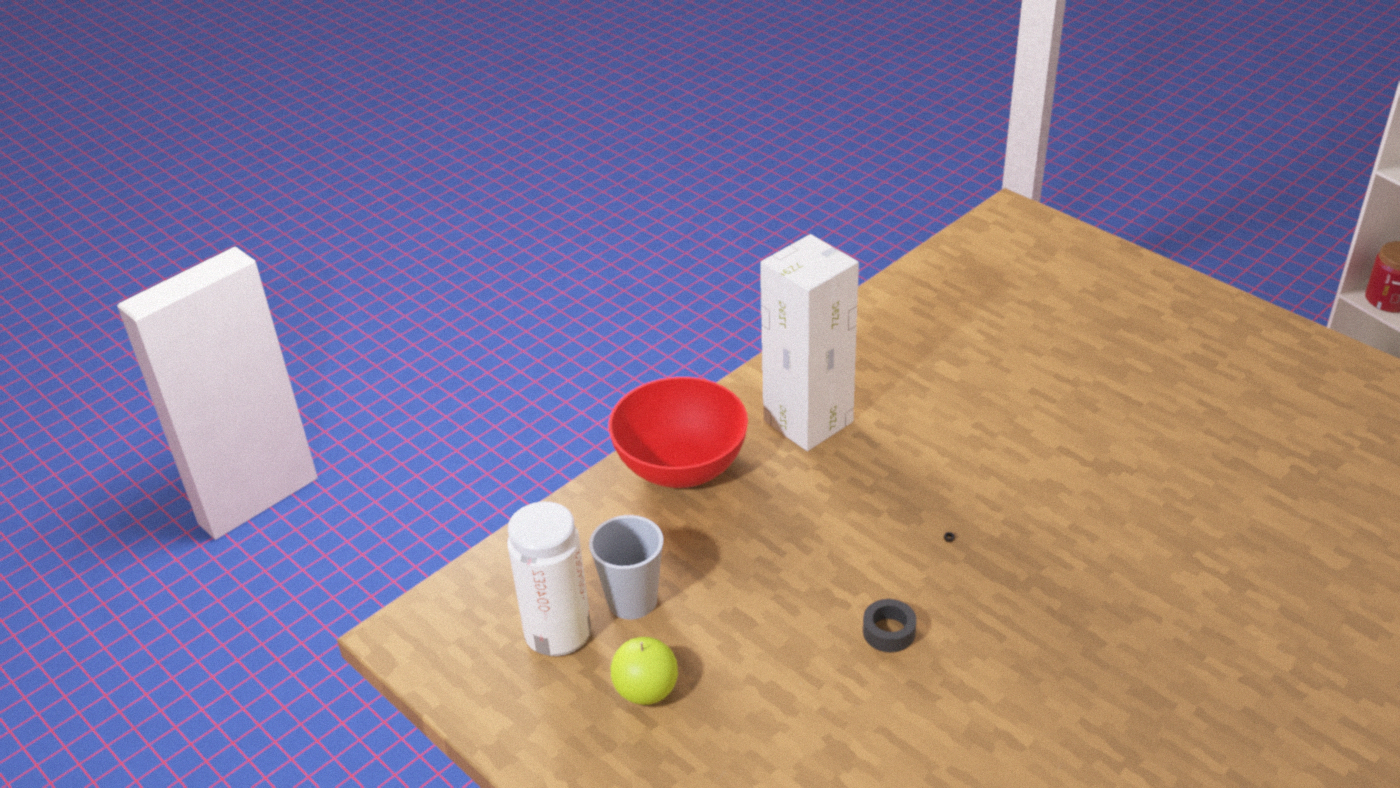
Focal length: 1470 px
- Determine whether the jar at (549, 578) is positioned at a distance of less than 2 m from the camera. Answer in JSON.
- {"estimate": true}
- Which is nearest the camera out of the bowl at (678, 430) and the spot at (717, 375)? Answer in JSON.
- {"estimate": "bowl at (678, 430)"}
- How far back from the lens is the spot at (1231, 759) in meters? Answer in JSON.
- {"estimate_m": 1.24}
- How much distance separates the camera from the spot at (917, 423) in meters? Answer in JSON.
- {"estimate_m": 1.59}
- Tell me how far into the scene the box at (809, 340) sits, measured from the camera. Use meters. Answer in JSON.
- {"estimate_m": 1.46}
- Compute the depth of the cup at (628, 549) in camera coordinates. Use meters. Answer in JSON.
- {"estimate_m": 1.40}
